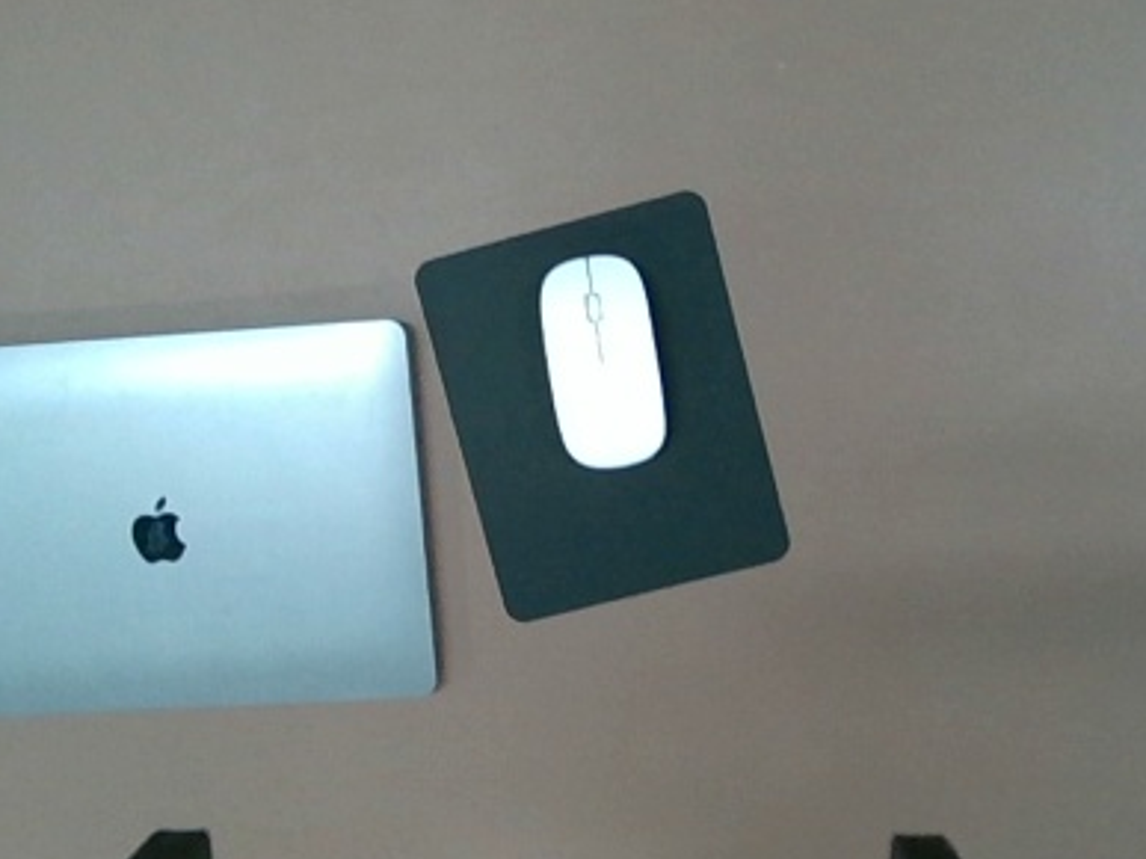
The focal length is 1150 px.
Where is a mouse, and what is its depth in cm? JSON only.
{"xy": [605, 362], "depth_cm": 61.1}
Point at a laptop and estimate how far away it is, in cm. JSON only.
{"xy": [152, 513], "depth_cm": 64.3}
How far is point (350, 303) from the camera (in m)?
0.634
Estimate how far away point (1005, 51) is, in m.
0.606
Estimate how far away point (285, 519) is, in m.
0.640
